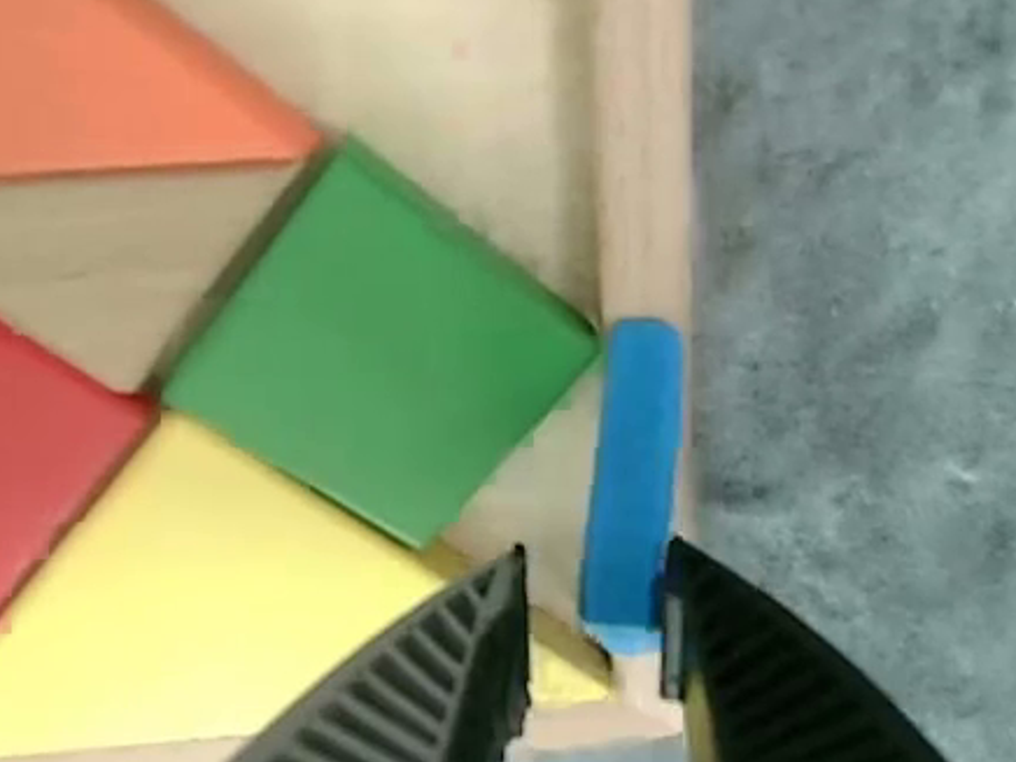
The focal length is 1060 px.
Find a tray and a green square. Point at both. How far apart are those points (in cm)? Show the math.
Tray: pixel (639, 120), depth ≈ 10.6 cm
Green square: pixel (376, 341), depth ≈ 11.5 cm
Difference across the image ≈ 3.6 cm
Depth difference = 11.5 - 10.6 = 0.9 cm
Distance = sqrt(difference across the image^2 + depth difference^2) = sqrt(3.6^2 + 0.9^2) = 3.7 cm
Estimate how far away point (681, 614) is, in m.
0.117
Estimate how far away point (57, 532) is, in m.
0.120
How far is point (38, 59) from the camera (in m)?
0.094
